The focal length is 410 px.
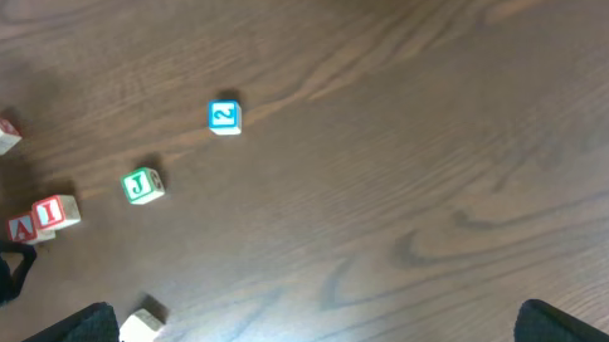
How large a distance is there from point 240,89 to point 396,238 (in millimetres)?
242

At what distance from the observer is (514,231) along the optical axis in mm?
443

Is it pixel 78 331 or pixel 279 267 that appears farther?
pixel 279 267

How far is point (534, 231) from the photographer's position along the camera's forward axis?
1.450ft

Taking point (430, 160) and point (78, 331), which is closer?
point (78, 331)

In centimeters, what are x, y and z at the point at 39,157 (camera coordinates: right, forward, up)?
(-30.2, 46.9, 1.5)

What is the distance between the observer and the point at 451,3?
0.474 metres

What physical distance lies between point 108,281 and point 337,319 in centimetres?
25.7

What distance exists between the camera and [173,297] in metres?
0.447

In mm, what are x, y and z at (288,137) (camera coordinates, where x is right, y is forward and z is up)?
(-17, 462, 37)

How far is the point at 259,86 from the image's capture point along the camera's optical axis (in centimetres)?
47.0

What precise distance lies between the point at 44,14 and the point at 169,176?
247 millimetres

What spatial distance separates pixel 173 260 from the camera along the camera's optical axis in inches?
17.76

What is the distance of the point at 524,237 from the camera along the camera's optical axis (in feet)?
1.449

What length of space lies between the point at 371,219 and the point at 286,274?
112mm

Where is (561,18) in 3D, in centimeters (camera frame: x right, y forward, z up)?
(29.7, 46.8, 17.6)

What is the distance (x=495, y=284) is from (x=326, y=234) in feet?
0.629

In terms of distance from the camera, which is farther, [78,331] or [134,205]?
[134,205]

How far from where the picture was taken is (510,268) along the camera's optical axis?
17.26 inches

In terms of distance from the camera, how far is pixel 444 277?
1.443 ft

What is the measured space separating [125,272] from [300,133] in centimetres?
24.8
